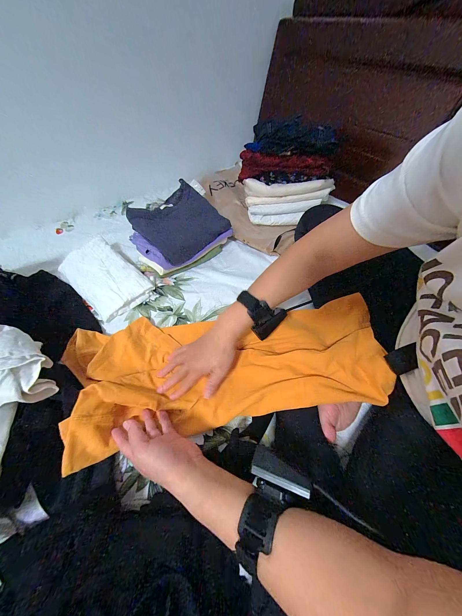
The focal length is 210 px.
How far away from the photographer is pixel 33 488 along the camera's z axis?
32.2 cm

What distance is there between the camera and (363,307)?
1.431 feet

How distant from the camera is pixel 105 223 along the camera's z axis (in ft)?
2.329

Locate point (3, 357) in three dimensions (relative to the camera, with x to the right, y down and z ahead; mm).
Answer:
(-332, 72, 308)

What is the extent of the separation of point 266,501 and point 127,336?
14.58 inches

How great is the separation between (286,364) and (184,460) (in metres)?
0.225

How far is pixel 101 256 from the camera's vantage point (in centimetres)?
55.4

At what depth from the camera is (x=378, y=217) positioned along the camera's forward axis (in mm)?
228

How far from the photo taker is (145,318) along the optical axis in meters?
0.488

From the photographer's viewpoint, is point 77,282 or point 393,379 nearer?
point 393,379

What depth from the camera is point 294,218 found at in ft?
2.175

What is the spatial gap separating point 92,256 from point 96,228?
0.686 feet

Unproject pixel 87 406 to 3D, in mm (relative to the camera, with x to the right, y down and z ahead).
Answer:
(-224, 153, 329)

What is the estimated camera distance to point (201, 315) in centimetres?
50.6

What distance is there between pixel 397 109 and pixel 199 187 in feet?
1.725

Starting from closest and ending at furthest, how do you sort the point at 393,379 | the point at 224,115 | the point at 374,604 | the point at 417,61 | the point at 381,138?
the point at 374,604 < the point at 393,379 < the point at 417,61 < the point at 381,138 < the point at 224,115

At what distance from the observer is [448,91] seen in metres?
0.439

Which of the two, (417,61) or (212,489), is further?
(417,61)

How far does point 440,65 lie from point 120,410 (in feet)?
2.894

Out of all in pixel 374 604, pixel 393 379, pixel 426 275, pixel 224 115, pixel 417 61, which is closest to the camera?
pixel 374 604

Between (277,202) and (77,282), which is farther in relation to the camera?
(277,202)

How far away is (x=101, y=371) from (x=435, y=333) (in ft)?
1.628

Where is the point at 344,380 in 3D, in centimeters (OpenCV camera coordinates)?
(20.0, 12.7, 37.2)
